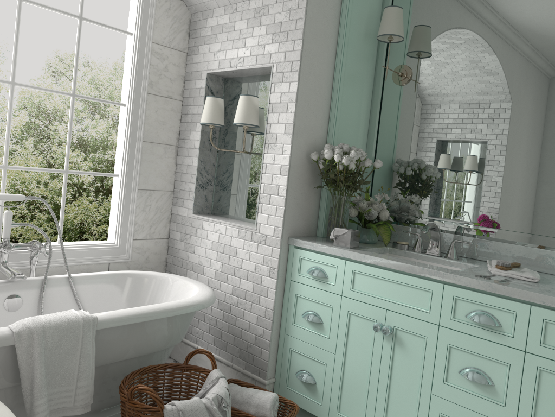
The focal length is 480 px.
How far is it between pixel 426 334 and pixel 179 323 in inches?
54.0

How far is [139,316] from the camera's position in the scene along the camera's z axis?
2479mm

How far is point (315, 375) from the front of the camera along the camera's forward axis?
2944 millimetres

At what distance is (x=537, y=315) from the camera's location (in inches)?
83.8

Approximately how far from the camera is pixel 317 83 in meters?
3.19

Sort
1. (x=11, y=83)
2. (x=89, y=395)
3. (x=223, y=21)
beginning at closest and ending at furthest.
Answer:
1. (x=89, y=395)
2. (x=11, y=83)
3. (x=223, y=21)

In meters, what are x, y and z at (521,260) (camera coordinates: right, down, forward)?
(1.44, 0.43, 2.83)

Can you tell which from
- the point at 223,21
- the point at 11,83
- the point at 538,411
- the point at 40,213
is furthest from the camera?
the point at 40,213

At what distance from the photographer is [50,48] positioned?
795cm

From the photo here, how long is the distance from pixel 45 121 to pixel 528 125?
294 inches

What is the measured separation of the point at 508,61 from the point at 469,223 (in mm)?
1033

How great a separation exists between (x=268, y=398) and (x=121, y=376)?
806 mm

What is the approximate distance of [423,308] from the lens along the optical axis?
8.20ft

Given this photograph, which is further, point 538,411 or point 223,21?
point 223,21

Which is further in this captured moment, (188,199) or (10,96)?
(188,199)

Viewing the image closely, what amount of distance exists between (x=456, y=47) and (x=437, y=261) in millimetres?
1412

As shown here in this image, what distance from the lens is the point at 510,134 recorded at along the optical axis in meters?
2.92

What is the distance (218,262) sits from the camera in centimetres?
348

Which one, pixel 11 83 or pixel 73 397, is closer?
pixel 73 397

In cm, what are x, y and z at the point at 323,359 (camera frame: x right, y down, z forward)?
(28, 103, 290)

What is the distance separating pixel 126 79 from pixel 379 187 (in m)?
2.03

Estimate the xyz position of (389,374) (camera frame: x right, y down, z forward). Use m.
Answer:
(0.61, 1.01, 2.60)

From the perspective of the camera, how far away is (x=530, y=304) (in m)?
2.19
